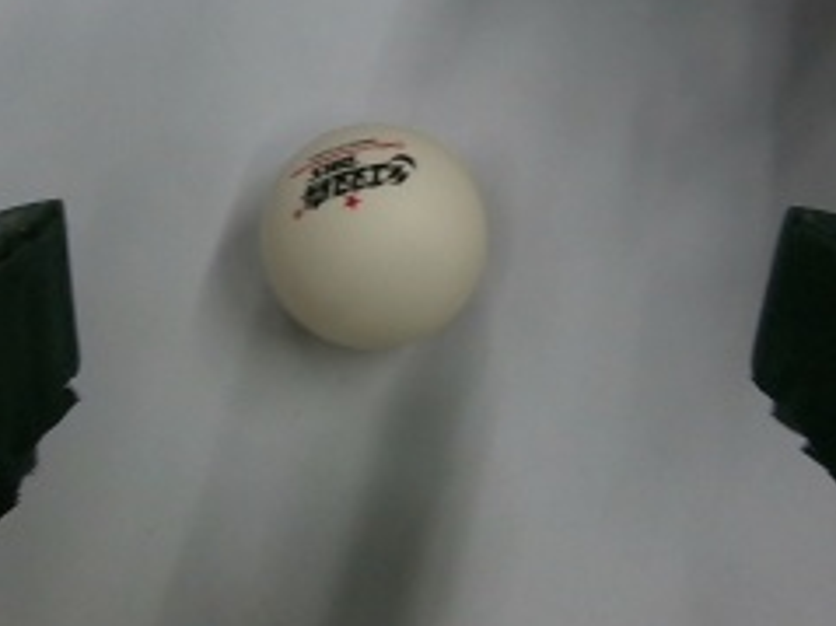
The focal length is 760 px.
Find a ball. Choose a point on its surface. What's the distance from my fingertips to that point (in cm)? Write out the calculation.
Where the fingertips would meet: at (411, 260), depth ≈ 11.4 cm
Ball: at (369, 243), depth ≈ 11.8 cm
Ahead = object depth − fingertip depth = 11.8 − 11.4 = 0.4 cm
Right of the fingertips ≈ -0.6 cm
Down from the fingertips ≈ -0.2 cm
Straight-line distance = √(ahead² + right² + down²) = √(0.4² + (-0.6)² + (-0.2)²) = 0.7 cm
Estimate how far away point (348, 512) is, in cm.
14.1
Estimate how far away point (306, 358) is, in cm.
14.9
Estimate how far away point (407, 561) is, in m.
0.139
